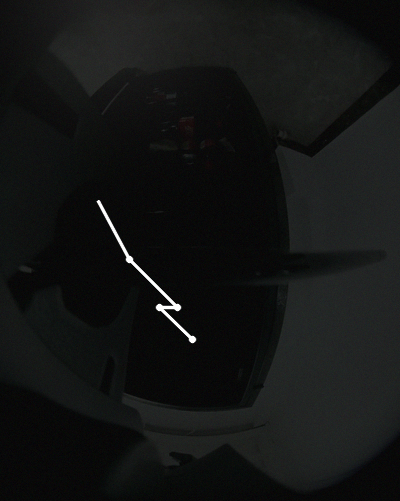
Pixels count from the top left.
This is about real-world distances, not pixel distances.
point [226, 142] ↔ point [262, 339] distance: 39.5 cm
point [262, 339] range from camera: 13.7 cm
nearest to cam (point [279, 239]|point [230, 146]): point [279, 239]
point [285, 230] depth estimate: 13.3 cm
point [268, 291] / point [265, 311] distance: 2.9 cm
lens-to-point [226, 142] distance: 21.8 cm
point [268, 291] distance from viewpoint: 13.7 cm
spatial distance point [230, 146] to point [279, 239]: 23.7 cm
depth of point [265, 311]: 13.7 cm
